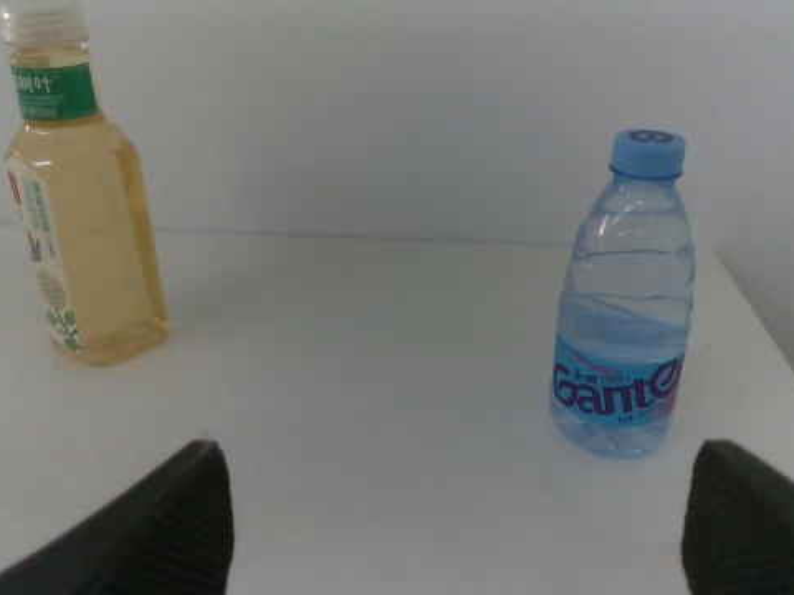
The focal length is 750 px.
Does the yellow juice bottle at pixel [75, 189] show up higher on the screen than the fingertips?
yes
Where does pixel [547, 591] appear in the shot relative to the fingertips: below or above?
below
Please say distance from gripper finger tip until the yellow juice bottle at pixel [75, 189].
approx. 35.2 cm
